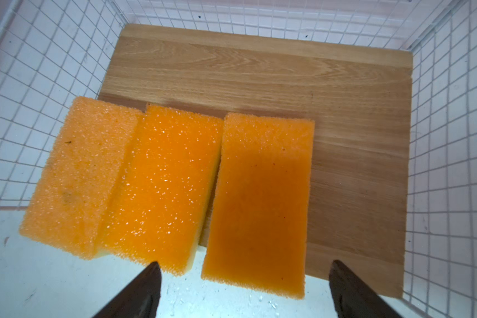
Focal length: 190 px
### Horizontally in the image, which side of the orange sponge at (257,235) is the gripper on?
Left

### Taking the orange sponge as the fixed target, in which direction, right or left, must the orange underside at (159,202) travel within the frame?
Right

